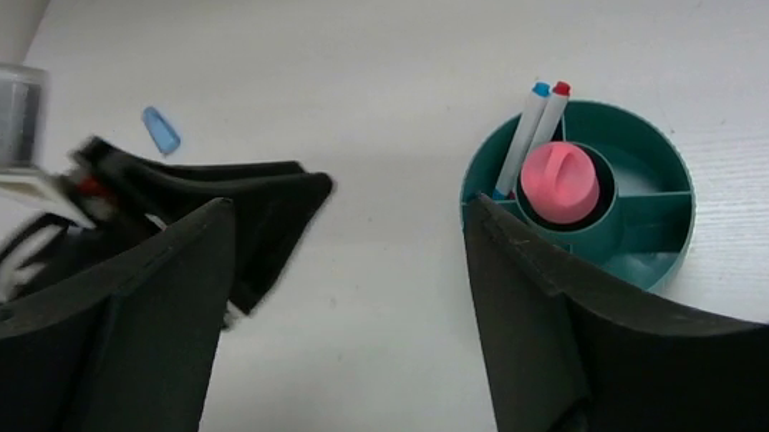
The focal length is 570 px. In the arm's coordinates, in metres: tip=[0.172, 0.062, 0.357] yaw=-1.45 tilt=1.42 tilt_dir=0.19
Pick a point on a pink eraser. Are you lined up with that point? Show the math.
Pink eraser: pixel (559, 180)
Where the gripper would land if lowered vertically: (550, 370)
Error right in the image ≈ 0.041 m
Error up in the image ≈ 0.079 m
Image right, in the arm's axes = (cos(yaw), sin(yaw)) = (cos(-1.45), sin(-1.45)) = (0.121, -0.993)
Image up, in the arm's axes = (-sin(yaw), cos(yaw)) = (0.993, 0.121)
Move = error right * image right + error up * image up = 0.041 * (0.121, -0.993) + 0.079 * (0.993, 0.121) = (0.083, -0.031) m
Goal = tip + move = (0.172, 0.062) + (0.083, -0.031) = (0.255, 0.031) m
Length of the move = sqrt(0.083^2 + (-0.031)^2) = 0.089 m
Lined up (within 0.02 m)? 0.089 >= 0.02, so no
